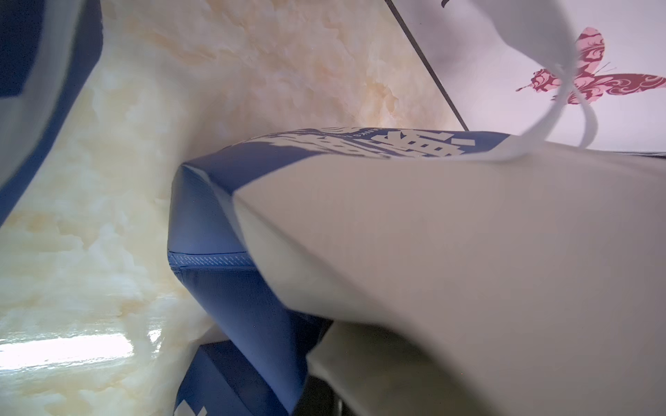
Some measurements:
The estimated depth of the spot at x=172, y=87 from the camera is 18 cm.
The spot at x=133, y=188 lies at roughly 18 cm from the camera.
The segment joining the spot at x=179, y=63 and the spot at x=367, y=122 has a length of 23 cm.
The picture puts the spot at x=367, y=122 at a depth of 34 cm.
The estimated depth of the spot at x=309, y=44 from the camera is 26 cm.
